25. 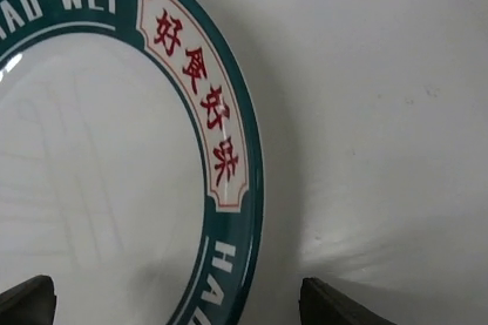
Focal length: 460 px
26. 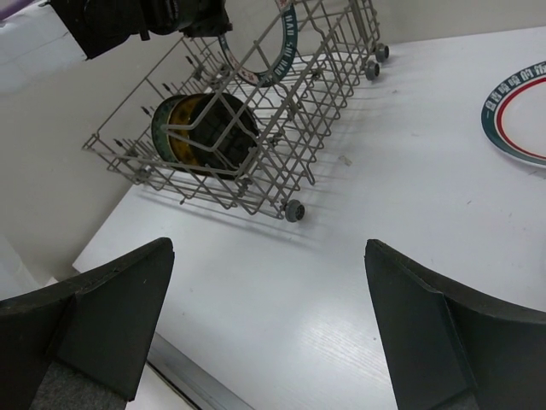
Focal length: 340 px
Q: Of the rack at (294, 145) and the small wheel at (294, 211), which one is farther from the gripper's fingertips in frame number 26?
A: the rack
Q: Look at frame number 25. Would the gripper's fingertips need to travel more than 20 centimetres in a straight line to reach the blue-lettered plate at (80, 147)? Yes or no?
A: no
